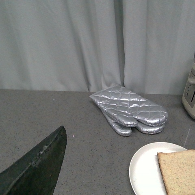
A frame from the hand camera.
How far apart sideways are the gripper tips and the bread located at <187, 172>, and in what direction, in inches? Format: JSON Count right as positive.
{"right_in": 5.9}
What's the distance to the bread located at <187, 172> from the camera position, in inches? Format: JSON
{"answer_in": 14.3}
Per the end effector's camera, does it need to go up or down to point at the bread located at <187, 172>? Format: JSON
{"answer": "down"}
